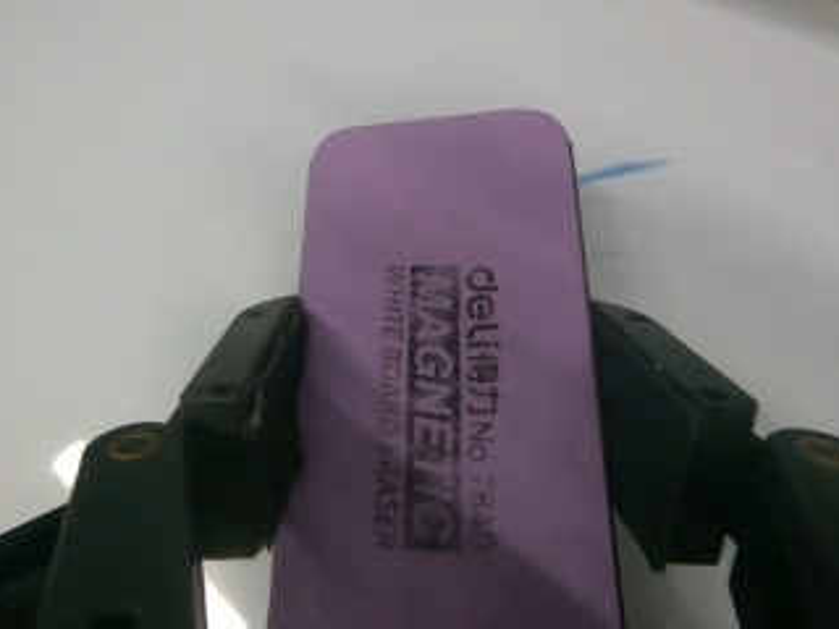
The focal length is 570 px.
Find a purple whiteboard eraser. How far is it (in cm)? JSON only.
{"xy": [447, 530], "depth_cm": 7.7}
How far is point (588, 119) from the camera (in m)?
0.140
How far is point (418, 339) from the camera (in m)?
0.085
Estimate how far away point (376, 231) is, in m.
0.092
